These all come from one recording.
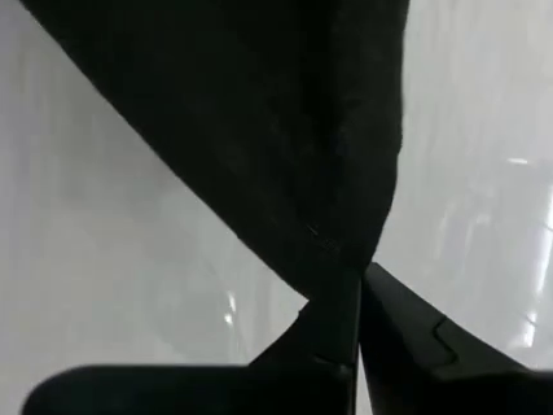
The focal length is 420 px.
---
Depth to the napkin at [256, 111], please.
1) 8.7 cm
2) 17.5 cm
2) 17.5 cm
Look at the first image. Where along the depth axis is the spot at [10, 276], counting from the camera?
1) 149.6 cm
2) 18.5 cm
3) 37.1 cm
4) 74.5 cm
2) 18.5 cm
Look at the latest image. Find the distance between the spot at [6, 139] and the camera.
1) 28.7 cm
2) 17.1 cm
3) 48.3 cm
2) 17.1 cm
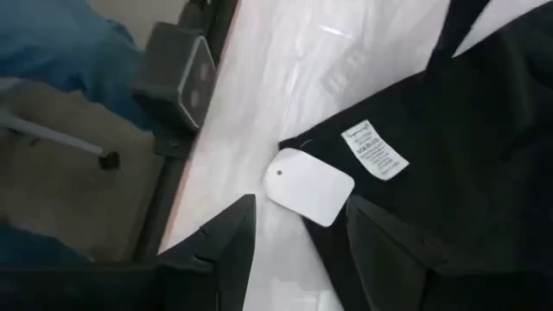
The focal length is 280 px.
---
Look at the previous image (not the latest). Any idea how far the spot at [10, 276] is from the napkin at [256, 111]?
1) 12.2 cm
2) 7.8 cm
1) 12.2 cm
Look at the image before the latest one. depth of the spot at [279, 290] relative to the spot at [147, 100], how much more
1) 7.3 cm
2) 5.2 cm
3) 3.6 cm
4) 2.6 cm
2) 5.2 cm
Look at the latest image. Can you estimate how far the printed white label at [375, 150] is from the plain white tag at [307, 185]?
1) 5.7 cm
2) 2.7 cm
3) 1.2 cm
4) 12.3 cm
1) 5.7 cm
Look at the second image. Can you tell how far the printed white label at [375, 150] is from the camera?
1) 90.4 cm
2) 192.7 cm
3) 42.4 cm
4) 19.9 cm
4) 19.9 cm
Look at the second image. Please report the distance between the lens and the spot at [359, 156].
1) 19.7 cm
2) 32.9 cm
1) 19.7 cm
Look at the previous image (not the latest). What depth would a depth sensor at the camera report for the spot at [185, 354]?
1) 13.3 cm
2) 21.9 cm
2) 21.9 cm
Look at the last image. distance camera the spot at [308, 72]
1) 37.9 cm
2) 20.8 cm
2) 20.8 cm
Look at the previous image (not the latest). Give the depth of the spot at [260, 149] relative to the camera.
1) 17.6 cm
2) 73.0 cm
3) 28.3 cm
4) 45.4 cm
1) 17.6 cm
